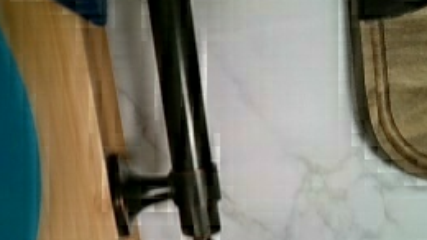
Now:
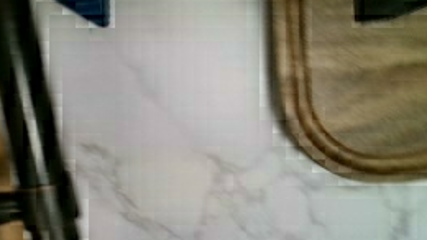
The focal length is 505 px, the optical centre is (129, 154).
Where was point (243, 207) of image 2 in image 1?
[327, 205]
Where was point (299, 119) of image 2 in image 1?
[382, 126]
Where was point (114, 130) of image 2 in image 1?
[217, 136]
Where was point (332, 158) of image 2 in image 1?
[408, 160]
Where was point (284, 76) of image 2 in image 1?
[369, 89]
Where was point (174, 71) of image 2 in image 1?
[271, 86]
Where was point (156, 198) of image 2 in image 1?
[251, 196]
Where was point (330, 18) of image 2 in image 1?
[407, 43]
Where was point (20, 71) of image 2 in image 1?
[184, 75]
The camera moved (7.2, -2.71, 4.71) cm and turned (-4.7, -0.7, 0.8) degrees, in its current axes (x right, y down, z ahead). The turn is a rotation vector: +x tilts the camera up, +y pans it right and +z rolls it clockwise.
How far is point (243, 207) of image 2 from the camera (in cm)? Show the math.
In image 1: (327, 205)
Lens distortion: small
Corrected for the turn = (327, 205) rotated by (4.7, 0.7, -0.8) degrees = (334, 161)
Parallax in x = 334 − 243 = 91 px
Pixels from centre = 334 − 129 = 205 px
Depth = (focal length × move right − pixels from centre × move ahead) ÷ parallax = (505 × 7.2 − 205 × 4.71) ÷ 91 = (3636 − 965.55) ÷ 91 = 2670.45 ÷ 91 = 29.3 cm
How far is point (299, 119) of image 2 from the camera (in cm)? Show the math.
In image 1: (382, 126)
Lens distortion: small
Corrected for the turn = (382, 126) rotated by (4.7, 0.7, -0.8) degrees = (391, 80)
Parallax in x = 391 − 299 = 92 px
Pixels from centre = 391 − 129 = 262 px
Depth = (focal length × move right − pixels from centre × move ahead) ÷ parallax = (505 × 7.2 − 262 × 4.71) ÷ 92 = (3636 − 1234.02) ÷ 92 = 2401.98 ÷ 92 = 26.1 cm
